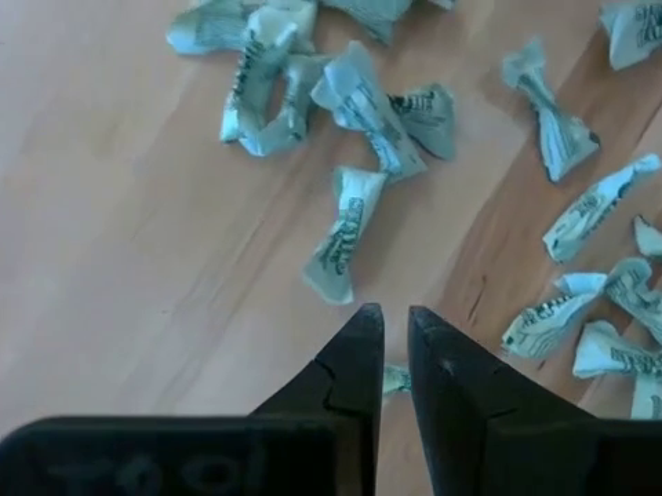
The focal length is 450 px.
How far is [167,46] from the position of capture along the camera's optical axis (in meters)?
0.192

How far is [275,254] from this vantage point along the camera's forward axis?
0.195 metres

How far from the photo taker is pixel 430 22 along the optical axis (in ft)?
0.627

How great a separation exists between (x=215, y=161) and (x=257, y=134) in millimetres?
26

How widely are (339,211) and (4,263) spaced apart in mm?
143

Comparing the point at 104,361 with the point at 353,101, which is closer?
the point at 353,101

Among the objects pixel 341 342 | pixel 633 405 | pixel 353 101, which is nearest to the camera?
pixel 341 342

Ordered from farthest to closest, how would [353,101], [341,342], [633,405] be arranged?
[633,405] > [353,101] > [341,342]

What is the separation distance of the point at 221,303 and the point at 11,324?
0.088m

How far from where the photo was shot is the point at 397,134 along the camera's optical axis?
17.6 cm

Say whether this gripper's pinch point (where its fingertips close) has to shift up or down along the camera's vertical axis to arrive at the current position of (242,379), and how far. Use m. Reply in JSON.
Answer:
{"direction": "down", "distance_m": 0.037}

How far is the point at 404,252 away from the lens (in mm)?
195

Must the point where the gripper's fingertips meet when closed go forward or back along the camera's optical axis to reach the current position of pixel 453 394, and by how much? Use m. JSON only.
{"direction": "back", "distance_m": 0.037}

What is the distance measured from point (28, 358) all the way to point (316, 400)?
18.6 cm

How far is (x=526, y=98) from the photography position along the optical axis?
192mm

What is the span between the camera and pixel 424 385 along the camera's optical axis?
0.292 ft

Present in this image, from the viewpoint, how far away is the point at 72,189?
194 mm

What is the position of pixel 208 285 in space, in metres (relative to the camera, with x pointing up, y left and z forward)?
(-0.016, 0.052, 0.196)

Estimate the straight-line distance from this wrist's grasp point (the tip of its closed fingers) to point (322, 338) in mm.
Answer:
93

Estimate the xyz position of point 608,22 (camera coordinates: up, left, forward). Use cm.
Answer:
(9.9, -12.3, 18.9)

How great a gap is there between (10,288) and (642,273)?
0.268m

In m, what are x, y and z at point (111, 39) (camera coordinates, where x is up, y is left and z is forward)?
(0.087, 0.091, 0.192)

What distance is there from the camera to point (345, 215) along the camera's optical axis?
0.604 ft

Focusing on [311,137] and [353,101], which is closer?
[353,101]

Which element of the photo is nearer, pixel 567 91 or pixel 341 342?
pixel 341 342

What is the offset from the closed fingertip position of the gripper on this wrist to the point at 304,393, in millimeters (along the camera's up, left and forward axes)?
(-1, 21, -44)
